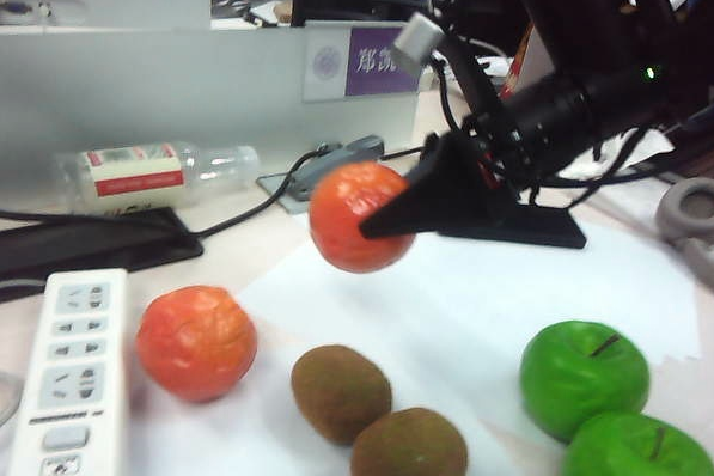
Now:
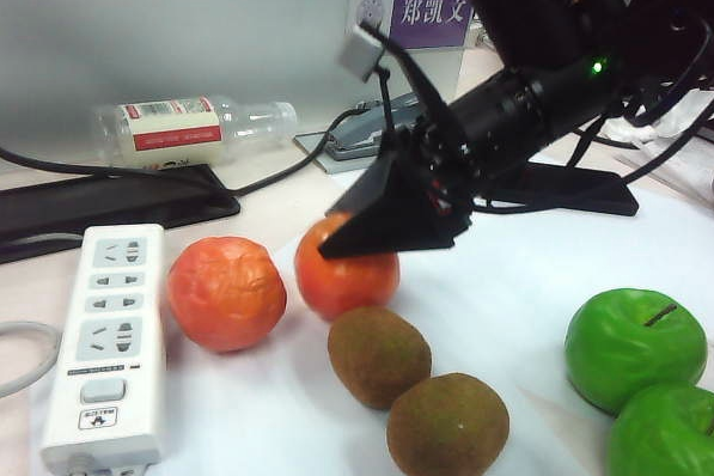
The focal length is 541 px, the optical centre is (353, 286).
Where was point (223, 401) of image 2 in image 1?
[187, 444]
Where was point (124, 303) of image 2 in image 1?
[87, 349]
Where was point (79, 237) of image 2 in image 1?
[41, 283]
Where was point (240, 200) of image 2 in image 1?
[204, 242]
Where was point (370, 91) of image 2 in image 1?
[330, 134]
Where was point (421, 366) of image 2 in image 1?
[382, 402]
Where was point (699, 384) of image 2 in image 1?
[643, 411]
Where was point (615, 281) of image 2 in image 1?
[563, 313]
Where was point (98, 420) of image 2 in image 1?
[60, 468]
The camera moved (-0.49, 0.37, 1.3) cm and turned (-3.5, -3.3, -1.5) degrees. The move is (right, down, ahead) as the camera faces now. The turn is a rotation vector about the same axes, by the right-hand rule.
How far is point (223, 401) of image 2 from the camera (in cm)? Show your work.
In image 1: (187, 444)
Lens distortion: small
Without the rotation = (187, 444) rotated by (3.5, 3.3, 1.5) degrees = (219, 403)
Shift in x = 219 − 223 = -4 px, too small to triangulate
Depth ≈ 33.7 cm
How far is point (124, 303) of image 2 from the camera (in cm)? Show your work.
In image 1: (87, 349)
Lens distortion: small
Without the rotation = (87, 349) rotated by (3.5, 3.3, 1.5) degrees = (125, 308)
Shift in y = 308 − 303 = 5 px, too small to triangulate
Depth ≈ 34.5 cm
